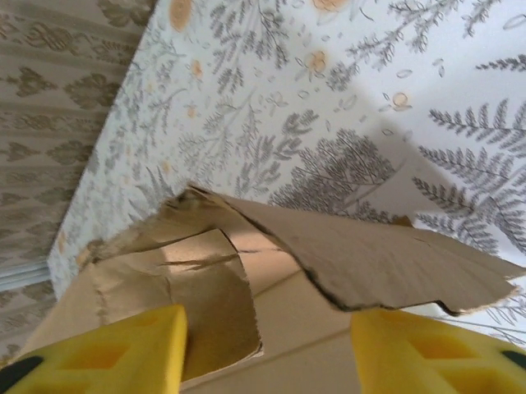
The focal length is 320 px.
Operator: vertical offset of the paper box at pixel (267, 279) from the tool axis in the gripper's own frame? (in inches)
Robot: down 3.8
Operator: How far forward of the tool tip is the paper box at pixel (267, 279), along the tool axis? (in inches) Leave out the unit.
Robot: 5.3
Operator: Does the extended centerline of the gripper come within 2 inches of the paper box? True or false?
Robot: false
